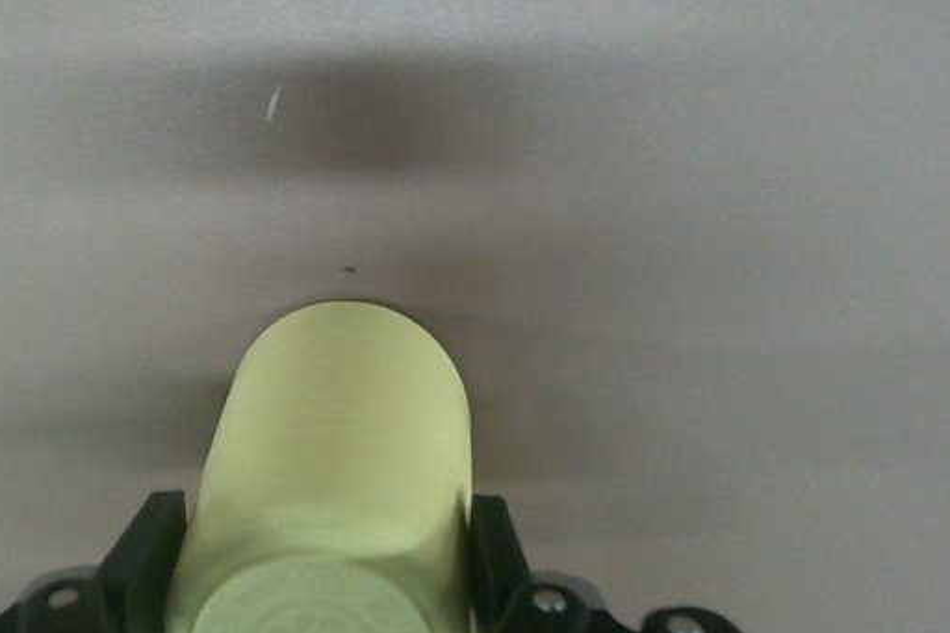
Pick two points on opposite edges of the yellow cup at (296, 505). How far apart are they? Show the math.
Actual size ≈ 5.4 cm
Opposite edges: (196, 504), (467, 508)
Apparent size = sqrt((467 - 196)^2 + (508 - 504)^2) = 271 px
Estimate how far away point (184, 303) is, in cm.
20.0
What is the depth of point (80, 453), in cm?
21.3
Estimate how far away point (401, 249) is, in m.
0.194
